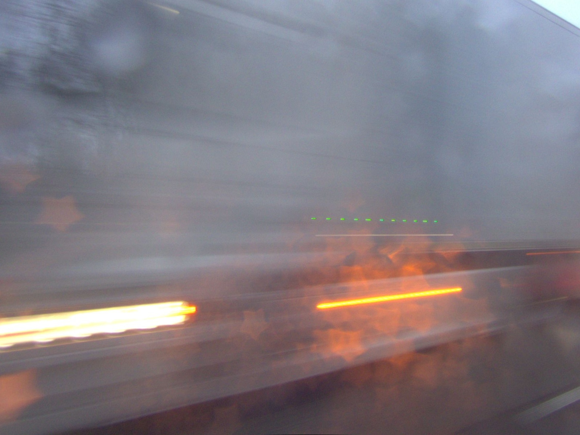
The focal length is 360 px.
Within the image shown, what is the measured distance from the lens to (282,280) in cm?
281

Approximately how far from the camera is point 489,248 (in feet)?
12.8

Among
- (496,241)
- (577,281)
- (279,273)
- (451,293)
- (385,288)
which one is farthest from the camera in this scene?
(577,281)

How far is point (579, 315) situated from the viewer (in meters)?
5.11

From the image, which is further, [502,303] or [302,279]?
[502,303]

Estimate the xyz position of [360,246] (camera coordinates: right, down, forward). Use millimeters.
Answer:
(634, 253, 3190)

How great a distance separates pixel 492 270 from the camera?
399cm

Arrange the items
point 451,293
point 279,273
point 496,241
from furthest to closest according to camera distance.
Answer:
1. point 496,241
2. point 451,293
3. point 279,273

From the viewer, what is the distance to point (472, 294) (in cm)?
380

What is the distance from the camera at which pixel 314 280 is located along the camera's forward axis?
290 cm

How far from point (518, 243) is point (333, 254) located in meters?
2.61

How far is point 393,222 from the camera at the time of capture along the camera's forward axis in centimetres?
330

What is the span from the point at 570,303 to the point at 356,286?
3986 millimetres

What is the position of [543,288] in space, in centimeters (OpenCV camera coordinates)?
(321, 86, 435)

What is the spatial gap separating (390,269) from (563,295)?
3591mm

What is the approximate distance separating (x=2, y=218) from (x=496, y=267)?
1069cm

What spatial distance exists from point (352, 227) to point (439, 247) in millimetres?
1113

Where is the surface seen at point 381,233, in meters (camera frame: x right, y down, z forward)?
(0.84, 0.15, 3.22)

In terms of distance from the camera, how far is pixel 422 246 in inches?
137

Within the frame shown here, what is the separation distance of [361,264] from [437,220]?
1053 millimetres

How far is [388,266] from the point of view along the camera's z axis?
324cm

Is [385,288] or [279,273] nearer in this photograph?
[279,273]

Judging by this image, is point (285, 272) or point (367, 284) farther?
point (367, 284)
